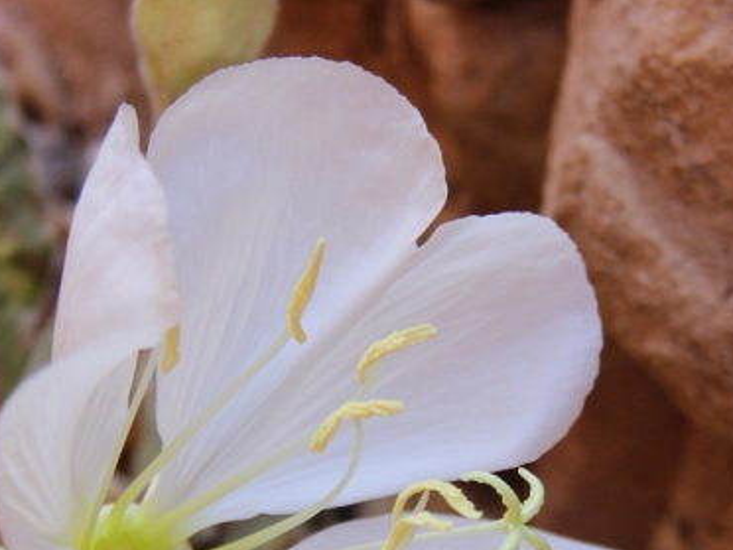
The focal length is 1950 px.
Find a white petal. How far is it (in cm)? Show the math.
Pixel: (442, 383)
Opposite edges: (166, 505), (590, 284)
Apparent span = sqrt((590 - 166)**2 + (505 - 284)**2) = 478 px
Physical span ~ 3.9 cm
Distance = focal length * physical span / apparent span = 1950 * 3.9 / 478 = 15.9 cm
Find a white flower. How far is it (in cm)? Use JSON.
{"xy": [292, 442], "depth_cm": 16.0}
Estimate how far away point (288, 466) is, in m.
0.16
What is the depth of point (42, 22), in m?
0.24
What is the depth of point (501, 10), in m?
0.19
